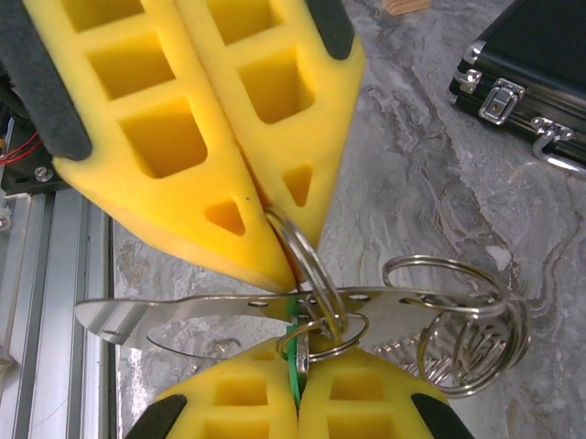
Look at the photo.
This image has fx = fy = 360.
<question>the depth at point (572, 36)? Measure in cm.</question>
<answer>The depth is 33.7 cm.</answer>
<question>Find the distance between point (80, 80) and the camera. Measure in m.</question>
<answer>Around 0.051 m.</answer>
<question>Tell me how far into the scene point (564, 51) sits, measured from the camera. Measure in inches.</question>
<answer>Close to 12.7 in.</answer>
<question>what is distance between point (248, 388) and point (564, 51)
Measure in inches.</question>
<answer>Close to 15.9 in.</answer>
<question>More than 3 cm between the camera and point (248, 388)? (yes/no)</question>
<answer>yes</answer>
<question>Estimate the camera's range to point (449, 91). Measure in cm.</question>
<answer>Around 36.3 cm.</answer>
